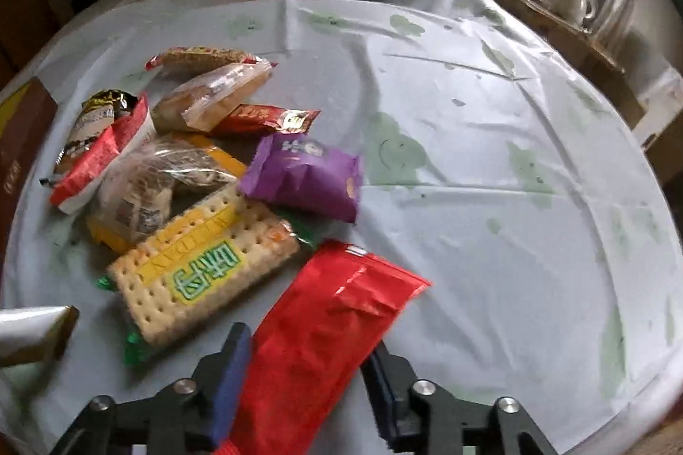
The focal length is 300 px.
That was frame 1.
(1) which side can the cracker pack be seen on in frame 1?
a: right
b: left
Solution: b: left
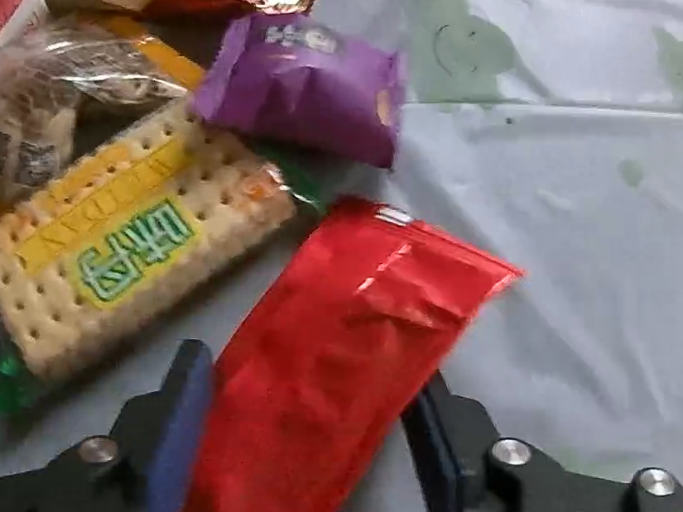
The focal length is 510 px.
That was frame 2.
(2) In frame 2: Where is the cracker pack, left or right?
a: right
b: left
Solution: b: left
